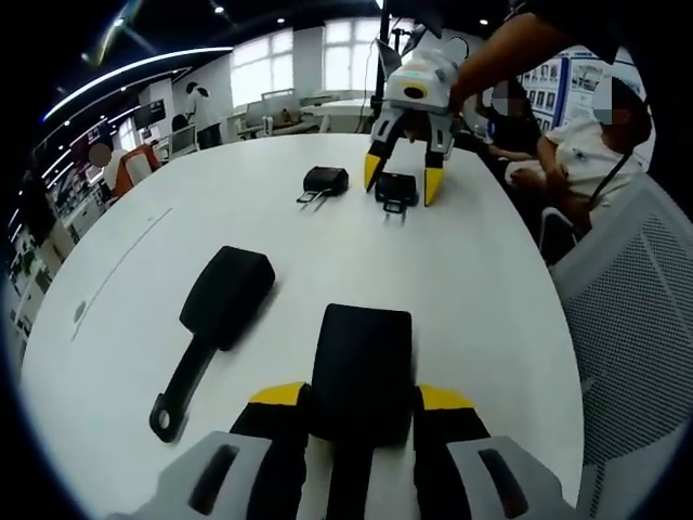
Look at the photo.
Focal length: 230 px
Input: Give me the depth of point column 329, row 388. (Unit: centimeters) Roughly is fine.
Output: The depth is 9 centimeters.
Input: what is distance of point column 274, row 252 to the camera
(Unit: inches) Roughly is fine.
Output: Roughly 8 inches from the viewpoint.
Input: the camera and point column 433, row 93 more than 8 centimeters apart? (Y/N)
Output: Y.
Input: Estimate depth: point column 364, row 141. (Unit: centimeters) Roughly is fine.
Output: 50 centimeters or so.
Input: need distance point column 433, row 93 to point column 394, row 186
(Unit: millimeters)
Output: The distance is about 132 millimeters.
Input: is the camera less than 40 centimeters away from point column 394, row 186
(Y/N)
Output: Y.
